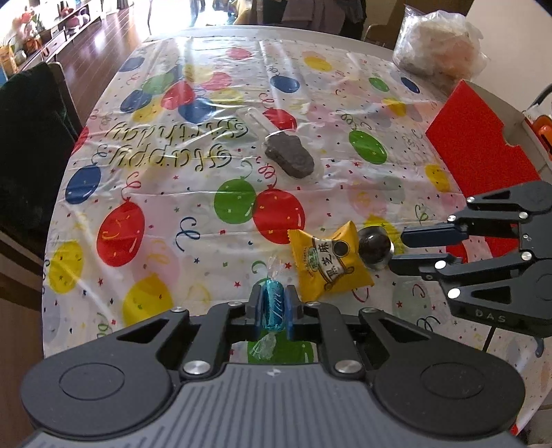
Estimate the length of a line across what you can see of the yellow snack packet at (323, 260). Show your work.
True span ≈ 4.4 cm
Opposite edges: (297, 266), (358, 254)
Span in pixels = √((358 − 297)² + (266 − 254)²) = 62 px
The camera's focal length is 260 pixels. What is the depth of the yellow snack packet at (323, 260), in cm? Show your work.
Depth = focal length × true span ÷ span in pixels = 260 × 4.4 ÷ 62 = 18.5 cm
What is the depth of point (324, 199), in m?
0.223
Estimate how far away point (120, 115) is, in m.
0.239
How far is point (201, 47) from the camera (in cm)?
33.6
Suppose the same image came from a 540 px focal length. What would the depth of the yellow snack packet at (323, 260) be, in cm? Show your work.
Depth = focal length × true span ÷ span in pixels = 540 × 4.4 ÷ 62 = 38.3 cm
